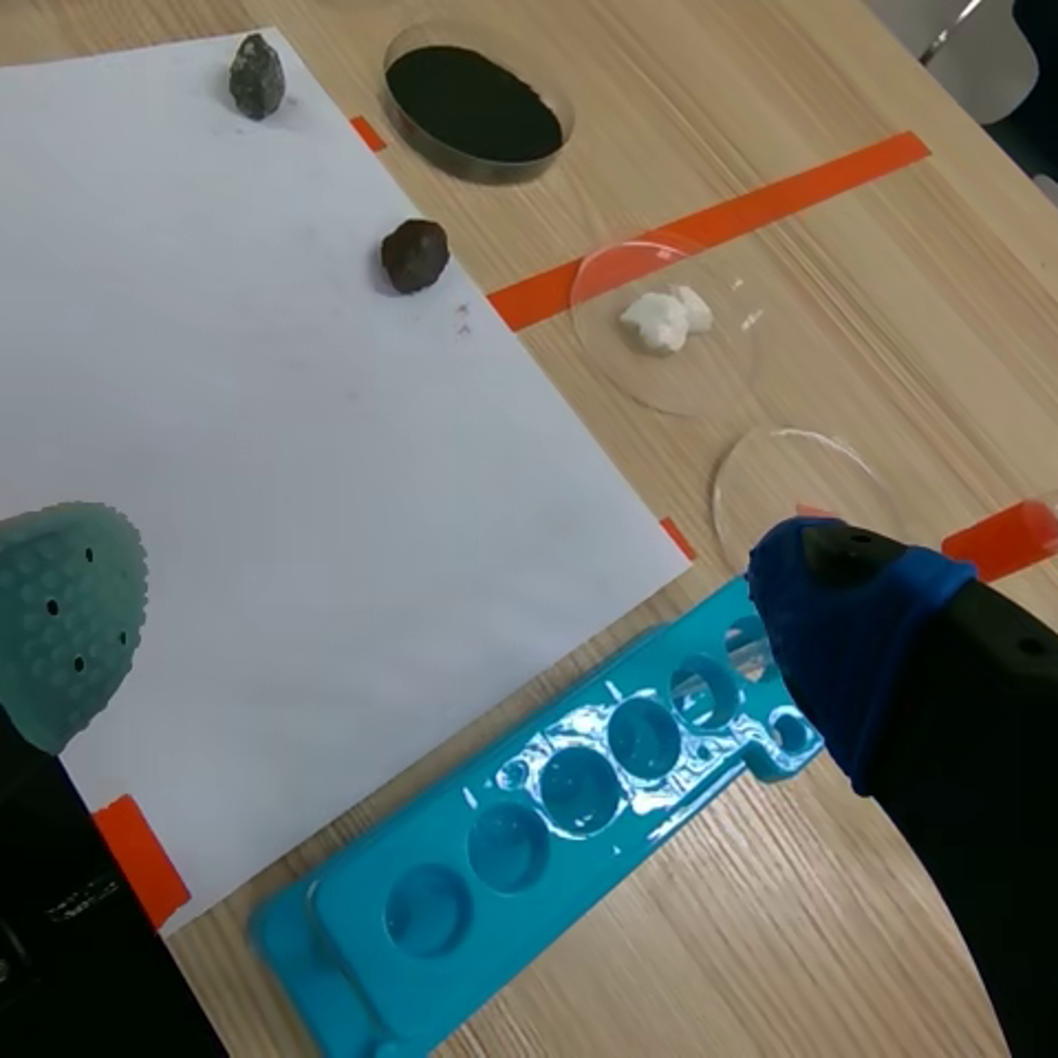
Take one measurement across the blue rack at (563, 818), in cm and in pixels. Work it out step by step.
Physical span ≈ 4.3 cm
Opposite edges: (486, 750), (595, 903)
Span in pixels = √((595 - 486)² + (903 - 750)²) = 188 px
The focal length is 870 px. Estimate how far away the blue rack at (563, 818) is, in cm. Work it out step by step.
Distance = focal length × physical span / span in pixels = 870 × 4.3 / 188 = 19.9 cm
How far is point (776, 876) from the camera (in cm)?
29.1
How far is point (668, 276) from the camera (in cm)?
39.5
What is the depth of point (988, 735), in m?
0.081
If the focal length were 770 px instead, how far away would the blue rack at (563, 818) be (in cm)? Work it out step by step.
Distance = focal length × physical span / span in pixels = 770 × 4.3 / 188 = 17.6 cm
